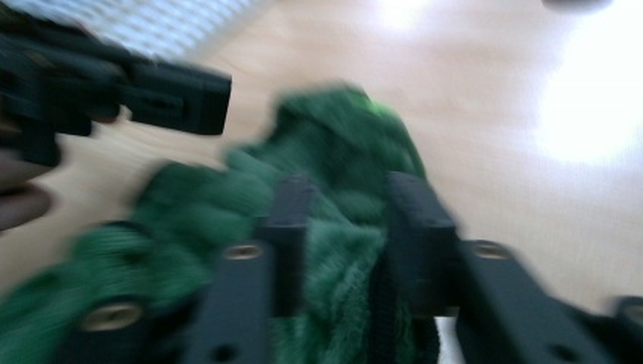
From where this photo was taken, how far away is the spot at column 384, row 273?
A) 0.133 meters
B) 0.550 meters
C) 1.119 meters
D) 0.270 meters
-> A)
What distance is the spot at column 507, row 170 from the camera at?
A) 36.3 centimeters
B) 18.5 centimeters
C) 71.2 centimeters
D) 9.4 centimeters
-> B)
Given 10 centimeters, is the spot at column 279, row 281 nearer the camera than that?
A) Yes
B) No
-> A)
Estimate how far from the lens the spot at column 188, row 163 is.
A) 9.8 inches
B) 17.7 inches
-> A)
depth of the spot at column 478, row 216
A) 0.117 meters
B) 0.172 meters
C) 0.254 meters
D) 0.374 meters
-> B)
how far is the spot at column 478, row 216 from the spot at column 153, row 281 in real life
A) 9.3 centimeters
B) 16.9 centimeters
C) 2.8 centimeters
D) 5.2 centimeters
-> B)
